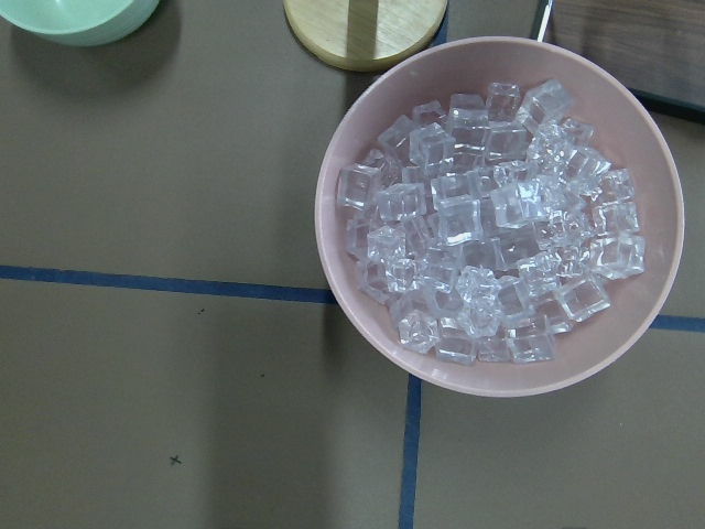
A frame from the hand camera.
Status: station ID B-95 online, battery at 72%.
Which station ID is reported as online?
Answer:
The station ID reported as online is B-95.
Say the depth of pixel column 413, row 445.
Answer:
Pixel column 413, row 445 sits about 14.2 inches away.
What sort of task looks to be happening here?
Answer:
Possibly scooping or moving clear cubes
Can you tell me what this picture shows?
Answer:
A pink bowl full of clear, ice-like cubes sits on a grayish surface marked with blue lines, with part of a mint-green bowl and a round light wooden object at the top edge.
